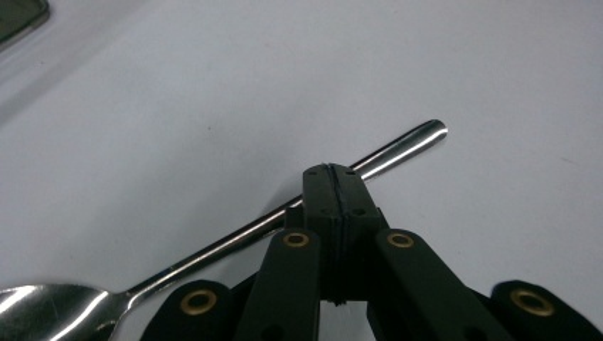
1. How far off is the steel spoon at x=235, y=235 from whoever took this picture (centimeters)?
10.8
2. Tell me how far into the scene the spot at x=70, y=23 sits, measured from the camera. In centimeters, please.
14.4
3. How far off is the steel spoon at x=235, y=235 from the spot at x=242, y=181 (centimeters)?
2.1
